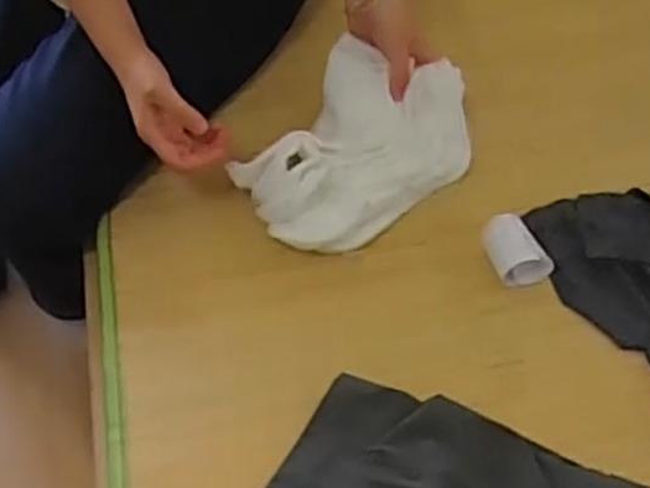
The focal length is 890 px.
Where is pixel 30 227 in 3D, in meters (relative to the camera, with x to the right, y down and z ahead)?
(-0.301, -0.017, 0.921)

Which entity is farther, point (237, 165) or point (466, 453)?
point (237, 165)

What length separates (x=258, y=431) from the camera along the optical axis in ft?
2.44

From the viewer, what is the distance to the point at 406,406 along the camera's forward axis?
716 mm

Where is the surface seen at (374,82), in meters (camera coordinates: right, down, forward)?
(0.051, -0.167, 0.919)

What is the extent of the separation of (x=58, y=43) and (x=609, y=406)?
0.64 meters

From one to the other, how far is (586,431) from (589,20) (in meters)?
0.58

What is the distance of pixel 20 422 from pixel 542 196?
735 mm

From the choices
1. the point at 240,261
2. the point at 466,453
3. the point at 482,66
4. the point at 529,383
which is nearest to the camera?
the point at 466,453

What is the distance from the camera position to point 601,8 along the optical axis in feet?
3.60

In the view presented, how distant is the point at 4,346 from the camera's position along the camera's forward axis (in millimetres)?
1270

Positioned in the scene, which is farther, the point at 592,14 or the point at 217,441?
the point at 592,14

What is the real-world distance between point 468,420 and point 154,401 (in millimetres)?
267

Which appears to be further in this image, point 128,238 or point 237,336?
point 128,238

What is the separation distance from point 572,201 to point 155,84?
420mm

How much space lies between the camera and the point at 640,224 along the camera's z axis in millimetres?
849

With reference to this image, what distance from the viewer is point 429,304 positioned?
32.63 inches

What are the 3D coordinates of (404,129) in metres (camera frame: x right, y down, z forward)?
(0.080, -0.115, 0.893)

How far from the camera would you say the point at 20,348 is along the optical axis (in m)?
1.26

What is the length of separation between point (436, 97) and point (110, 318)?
0.39 m

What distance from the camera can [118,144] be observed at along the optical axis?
0.92m

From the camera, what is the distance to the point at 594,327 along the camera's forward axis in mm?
783

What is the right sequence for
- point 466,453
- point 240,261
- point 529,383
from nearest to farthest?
point 466,453
point 529,383
point 240,261
